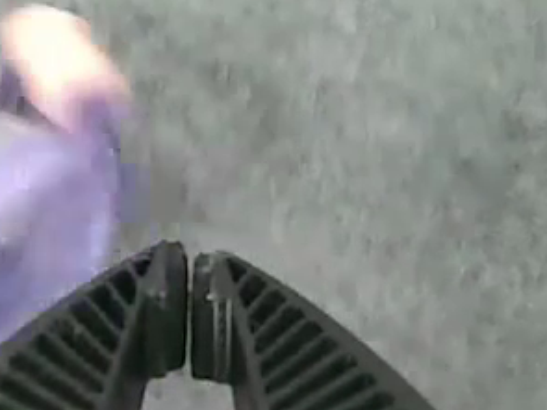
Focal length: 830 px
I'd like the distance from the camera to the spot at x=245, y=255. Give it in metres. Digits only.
0.278

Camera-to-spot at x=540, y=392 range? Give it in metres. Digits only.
0.296

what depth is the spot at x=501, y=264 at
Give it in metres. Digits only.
0.298

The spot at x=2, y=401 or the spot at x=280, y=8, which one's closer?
spot at x=2, y=401

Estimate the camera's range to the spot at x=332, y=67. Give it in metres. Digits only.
0.291

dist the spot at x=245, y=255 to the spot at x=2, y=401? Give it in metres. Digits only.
0.187

